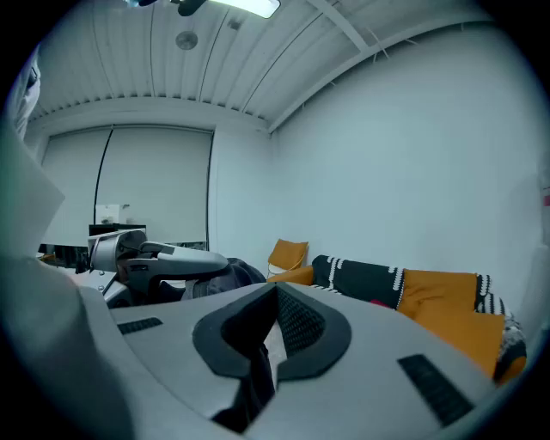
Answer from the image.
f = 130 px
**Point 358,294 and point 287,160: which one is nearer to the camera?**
Point 358,294.

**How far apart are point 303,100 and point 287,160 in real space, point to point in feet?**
Best guess: 3.1 ft.

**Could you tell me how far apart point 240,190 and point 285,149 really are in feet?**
I'd say 3.3 ft.

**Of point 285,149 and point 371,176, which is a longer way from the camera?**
Point 285,149 is the more distant one.

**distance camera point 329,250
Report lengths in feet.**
About 4.5 ft from the camera.

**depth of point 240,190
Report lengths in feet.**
About 6.3 ft.

